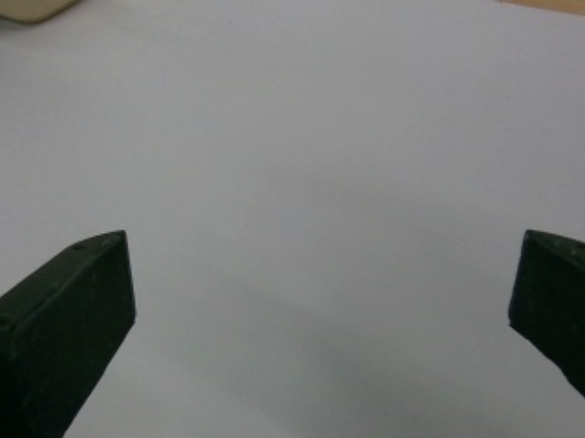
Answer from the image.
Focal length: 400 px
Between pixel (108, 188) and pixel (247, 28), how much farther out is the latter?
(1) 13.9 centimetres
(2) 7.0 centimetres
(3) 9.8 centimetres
3
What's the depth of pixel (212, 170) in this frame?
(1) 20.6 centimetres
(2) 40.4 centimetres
1
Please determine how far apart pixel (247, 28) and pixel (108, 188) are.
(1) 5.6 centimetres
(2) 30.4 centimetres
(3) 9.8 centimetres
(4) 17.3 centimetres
4
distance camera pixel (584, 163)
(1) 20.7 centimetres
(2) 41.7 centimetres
1
